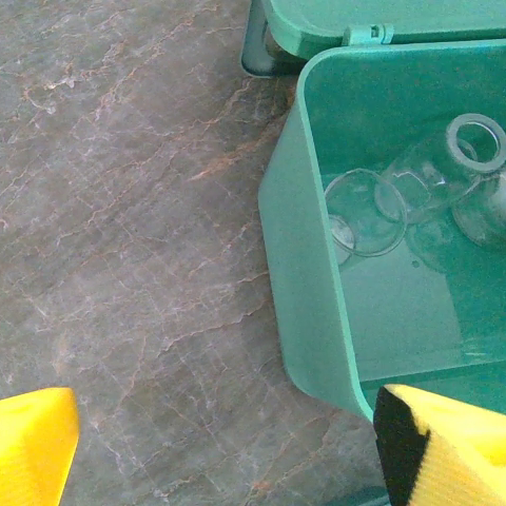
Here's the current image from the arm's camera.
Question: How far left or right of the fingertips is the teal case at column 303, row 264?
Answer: Right 3.7cm

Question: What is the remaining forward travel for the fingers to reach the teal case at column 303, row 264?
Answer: 10.0cm

